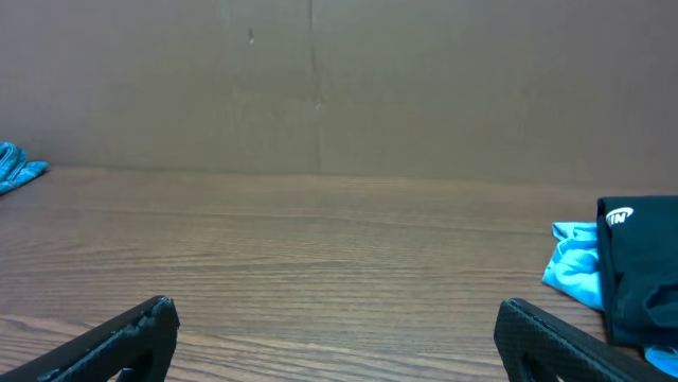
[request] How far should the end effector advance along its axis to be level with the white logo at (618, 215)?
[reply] 23.9 cm
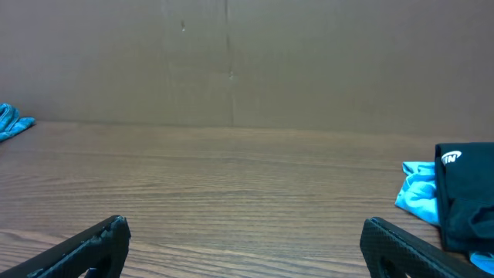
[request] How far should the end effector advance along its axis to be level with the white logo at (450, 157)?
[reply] 23.9 cm
